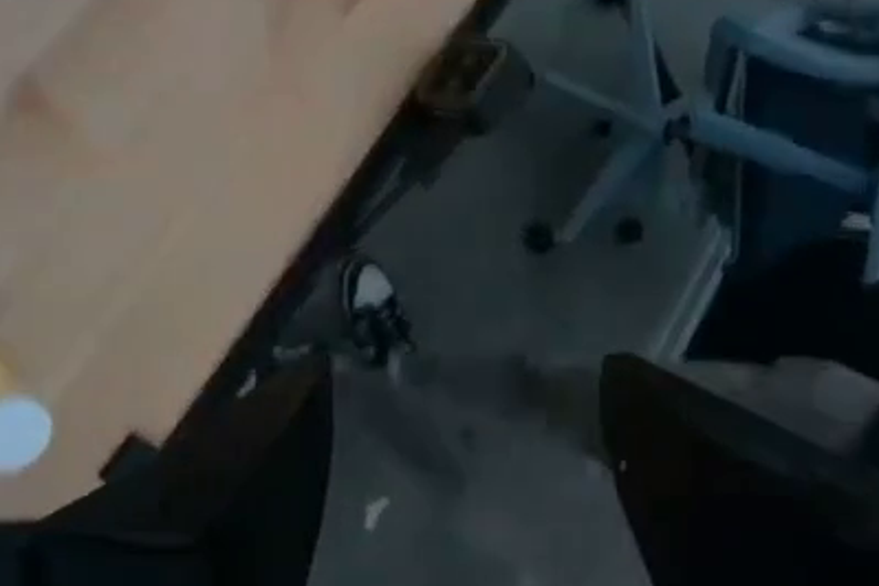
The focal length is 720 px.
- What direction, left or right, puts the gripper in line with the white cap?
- For the white cap, it's left.
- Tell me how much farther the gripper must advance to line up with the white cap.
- About 113 mm, forward only.
